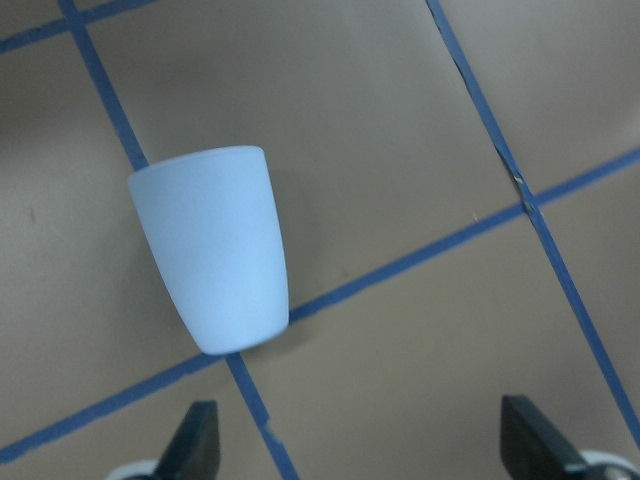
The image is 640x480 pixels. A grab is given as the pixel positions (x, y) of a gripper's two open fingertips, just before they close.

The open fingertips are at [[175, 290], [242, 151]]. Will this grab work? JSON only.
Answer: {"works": false, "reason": "slips"}

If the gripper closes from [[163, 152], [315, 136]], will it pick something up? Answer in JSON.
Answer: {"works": false, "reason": "slips"}

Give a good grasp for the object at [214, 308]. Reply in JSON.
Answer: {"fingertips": [[142, 277], [297, 236]]}

